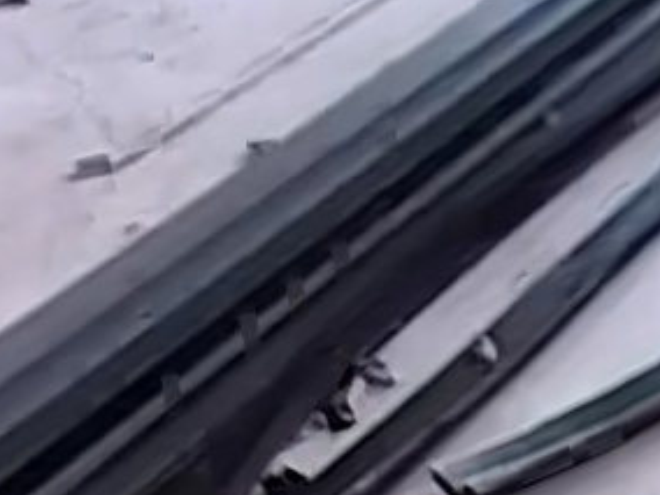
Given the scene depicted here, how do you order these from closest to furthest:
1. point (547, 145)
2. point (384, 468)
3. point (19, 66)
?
1. point (384, 468)
2. point (547, 145)
3. point (19, 66)

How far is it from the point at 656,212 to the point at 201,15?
345 millimetres

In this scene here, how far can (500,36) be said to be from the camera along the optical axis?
774 millimetres

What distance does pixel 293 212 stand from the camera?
67.3cm

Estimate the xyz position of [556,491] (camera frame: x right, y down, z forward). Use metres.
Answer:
(0.095, 0.102, 0.609)

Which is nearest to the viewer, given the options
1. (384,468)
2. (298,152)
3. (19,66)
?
(384,468)

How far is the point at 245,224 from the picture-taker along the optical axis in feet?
2.125

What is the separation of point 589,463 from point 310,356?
13.6 cm

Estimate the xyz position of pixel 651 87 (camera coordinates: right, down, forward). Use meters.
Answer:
(0.189, -0.094, 0.854)

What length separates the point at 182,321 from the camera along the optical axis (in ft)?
2.062

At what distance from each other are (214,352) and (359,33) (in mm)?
369

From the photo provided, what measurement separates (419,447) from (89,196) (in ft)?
0.895

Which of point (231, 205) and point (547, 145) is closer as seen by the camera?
point (231, 205)

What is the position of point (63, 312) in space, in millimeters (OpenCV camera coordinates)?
(-108, 27, 606)

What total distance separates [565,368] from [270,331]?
137 mm

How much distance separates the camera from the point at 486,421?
25.37 inches

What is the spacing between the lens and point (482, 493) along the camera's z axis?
59.7 cm

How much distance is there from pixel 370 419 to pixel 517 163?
7.65 inches

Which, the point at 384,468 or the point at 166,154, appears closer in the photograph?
the point at 384,468

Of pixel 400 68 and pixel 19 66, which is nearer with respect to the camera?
pixel 400 68

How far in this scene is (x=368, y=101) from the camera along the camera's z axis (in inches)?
28.23

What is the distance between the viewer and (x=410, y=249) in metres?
0.735

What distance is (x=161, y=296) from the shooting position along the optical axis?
0.621m
